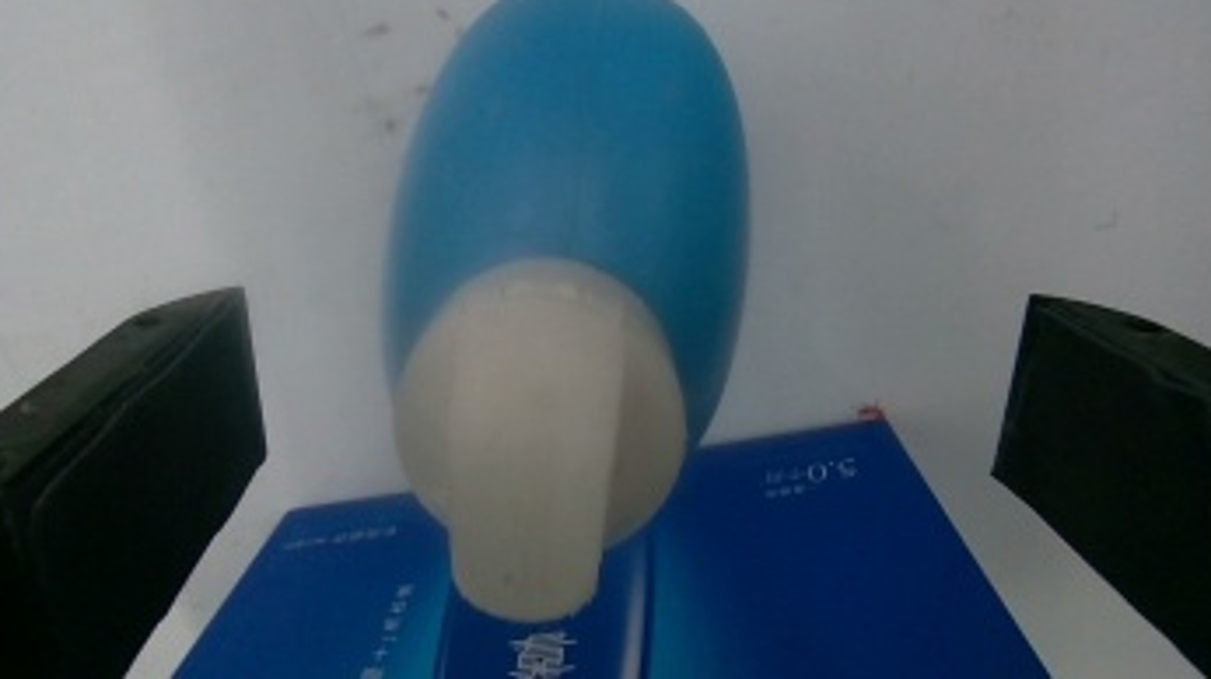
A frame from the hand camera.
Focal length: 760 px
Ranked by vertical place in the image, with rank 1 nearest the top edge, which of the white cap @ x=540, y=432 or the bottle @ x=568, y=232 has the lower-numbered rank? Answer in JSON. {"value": "the bottle"}
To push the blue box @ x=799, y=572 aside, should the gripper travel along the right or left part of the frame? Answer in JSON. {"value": "right"}
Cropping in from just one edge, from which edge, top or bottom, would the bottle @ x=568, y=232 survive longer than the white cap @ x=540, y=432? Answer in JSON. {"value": "bottom"}
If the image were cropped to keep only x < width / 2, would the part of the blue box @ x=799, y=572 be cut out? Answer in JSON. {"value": "yes"}
